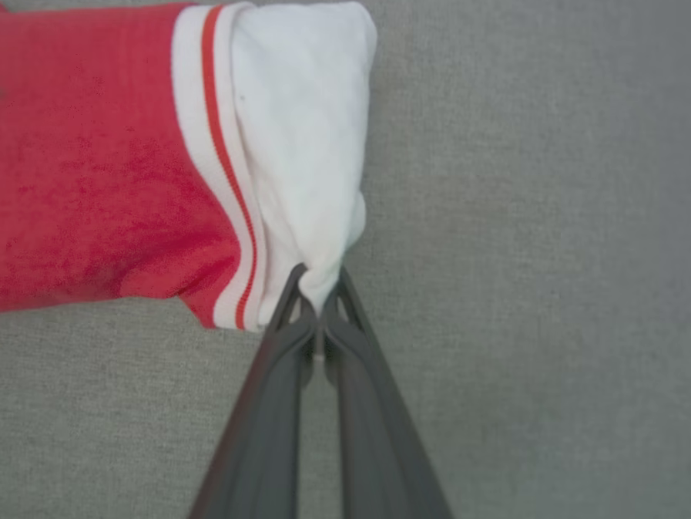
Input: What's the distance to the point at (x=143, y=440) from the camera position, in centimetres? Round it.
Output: roughly 16 centimetres
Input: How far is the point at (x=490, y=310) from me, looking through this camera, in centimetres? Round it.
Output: roughly 19 centimetres
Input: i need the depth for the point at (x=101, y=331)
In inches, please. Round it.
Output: roughly 6 inches
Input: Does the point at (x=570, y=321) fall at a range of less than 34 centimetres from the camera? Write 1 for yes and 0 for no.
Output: 1
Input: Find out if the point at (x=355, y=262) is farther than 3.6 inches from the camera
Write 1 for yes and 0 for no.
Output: 1
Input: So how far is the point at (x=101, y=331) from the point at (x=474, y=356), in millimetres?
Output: roughly 174 millimetres
